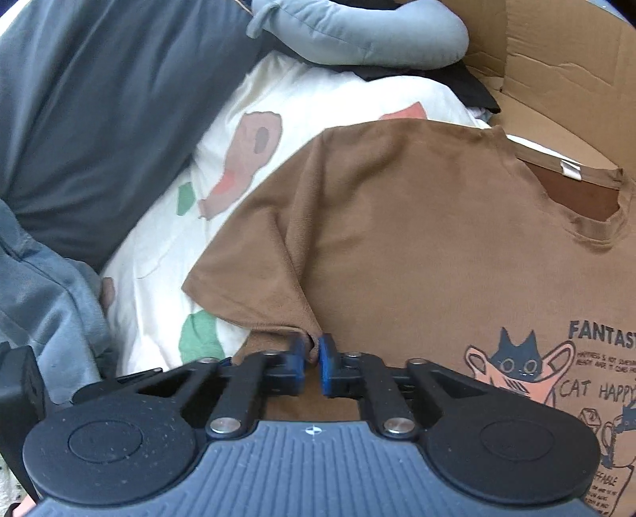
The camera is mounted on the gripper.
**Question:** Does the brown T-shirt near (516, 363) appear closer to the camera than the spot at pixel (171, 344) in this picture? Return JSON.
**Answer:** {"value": true}

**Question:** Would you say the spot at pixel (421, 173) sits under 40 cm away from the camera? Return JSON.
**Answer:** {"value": true}

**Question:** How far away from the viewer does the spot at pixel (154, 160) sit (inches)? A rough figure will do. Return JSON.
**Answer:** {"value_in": 13}

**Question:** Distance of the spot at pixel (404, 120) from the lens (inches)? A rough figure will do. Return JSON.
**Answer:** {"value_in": 10}

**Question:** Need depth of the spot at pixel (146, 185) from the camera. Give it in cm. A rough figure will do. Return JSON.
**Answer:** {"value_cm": 35}

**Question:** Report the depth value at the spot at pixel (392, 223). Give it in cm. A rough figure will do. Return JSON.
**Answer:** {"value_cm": 24}

